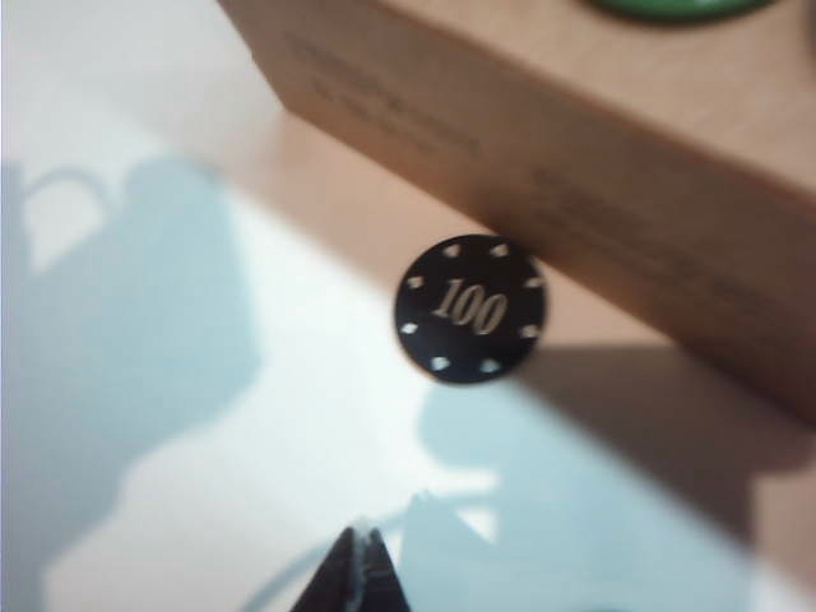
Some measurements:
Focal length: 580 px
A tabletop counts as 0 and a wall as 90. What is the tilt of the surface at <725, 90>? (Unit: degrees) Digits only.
3

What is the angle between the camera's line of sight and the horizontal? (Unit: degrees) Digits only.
67

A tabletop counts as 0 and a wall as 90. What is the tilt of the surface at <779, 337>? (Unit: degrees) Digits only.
86

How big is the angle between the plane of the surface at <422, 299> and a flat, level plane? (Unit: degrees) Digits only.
2

